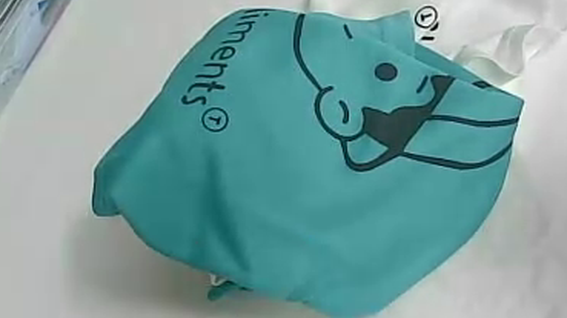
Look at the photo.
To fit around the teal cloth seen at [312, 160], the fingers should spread 16.1 cm.
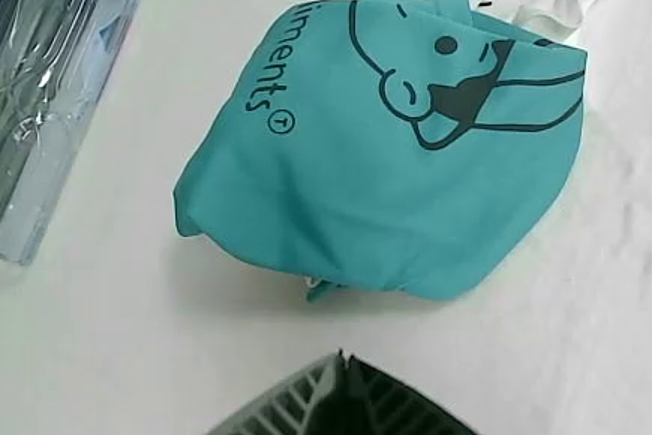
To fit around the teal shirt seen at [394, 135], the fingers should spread 15.6 cm.
